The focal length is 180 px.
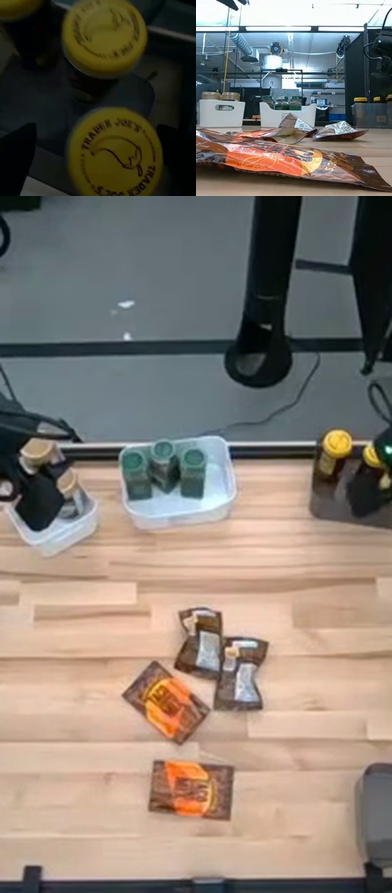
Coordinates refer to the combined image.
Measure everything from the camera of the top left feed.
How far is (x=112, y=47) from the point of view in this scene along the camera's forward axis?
9.7 centimetres

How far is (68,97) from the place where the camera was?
202 mm

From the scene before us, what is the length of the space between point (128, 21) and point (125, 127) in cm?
5.9

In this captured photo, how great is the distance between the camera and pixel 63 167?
7.31 inches

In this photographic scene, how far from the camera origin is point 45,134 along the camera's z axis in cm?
19.0

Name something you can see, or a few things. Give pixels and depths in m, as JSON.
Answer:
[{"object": "yellow-lidded jar", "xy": [114, 150], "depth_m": 0.082}]

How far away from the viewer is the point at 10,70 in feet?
0.65

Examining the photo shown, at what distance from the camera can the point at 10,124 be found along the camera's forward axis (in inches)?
7.34

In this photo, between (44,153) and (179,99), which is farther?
(179,99)

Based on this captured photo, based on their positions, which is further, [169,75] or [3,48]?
[169,75]

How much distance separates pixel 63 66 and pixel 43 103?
0.05m

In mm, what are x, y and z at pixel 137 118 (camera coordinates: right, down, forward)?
(19, 10, 89)

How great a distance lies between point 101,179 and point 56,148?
0.395ft

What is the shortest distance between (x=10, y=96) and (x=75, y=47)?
0.13 metres

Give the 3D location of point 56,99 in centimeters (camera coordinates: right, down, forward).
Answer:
(-4.8, 0.2, 19.9)

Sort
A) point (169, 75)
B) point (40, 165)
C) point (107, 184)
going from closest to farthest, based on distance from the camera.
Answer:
point (107, 184), point (40, 165), point (169, 75)

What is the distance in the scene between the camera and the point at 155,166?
8.4cm

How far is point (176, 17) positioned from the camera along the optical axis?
4.117ft
